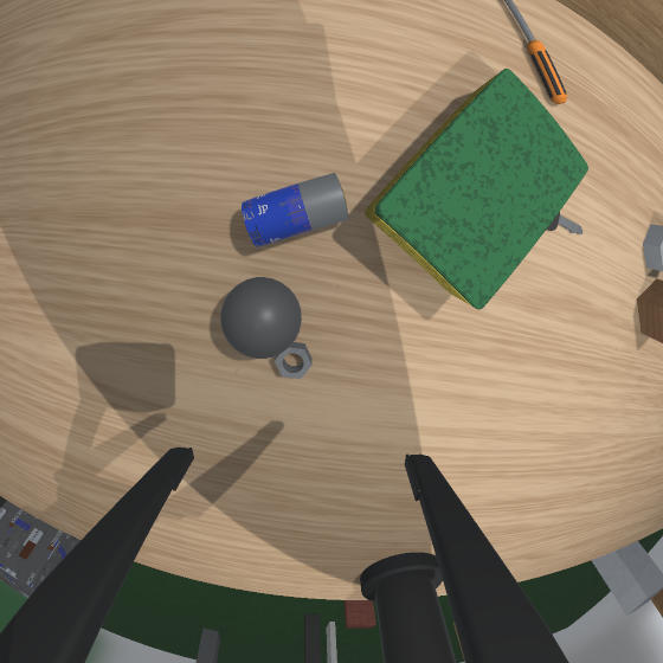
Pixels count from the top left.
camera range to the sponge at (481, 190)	5.3 in.
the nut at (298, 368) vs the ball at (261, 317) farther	The nut.
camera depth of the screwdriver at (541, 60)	5.2 in.
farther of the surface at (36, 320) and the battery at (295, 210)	The surface at (36, 320).
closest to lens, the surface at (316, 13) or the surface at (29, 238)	The surface at (316, 13).
